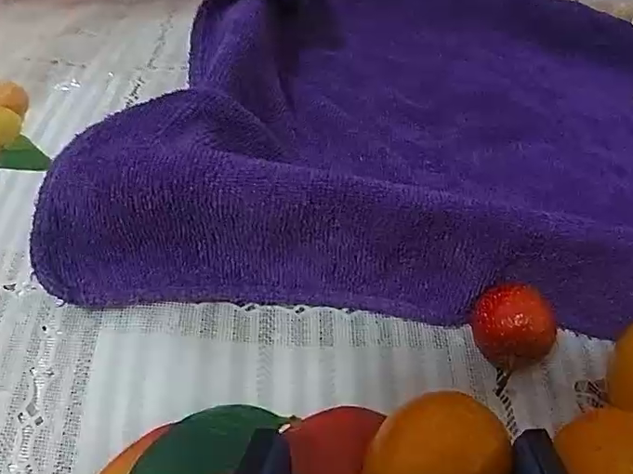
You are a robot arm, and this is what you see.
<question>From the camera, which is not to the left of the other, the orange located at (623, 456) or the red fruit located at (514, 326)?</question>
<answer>the orange</answer>
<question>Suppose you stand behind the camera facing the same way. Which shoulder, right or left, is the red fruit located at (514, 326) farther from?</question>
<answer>left</answer>
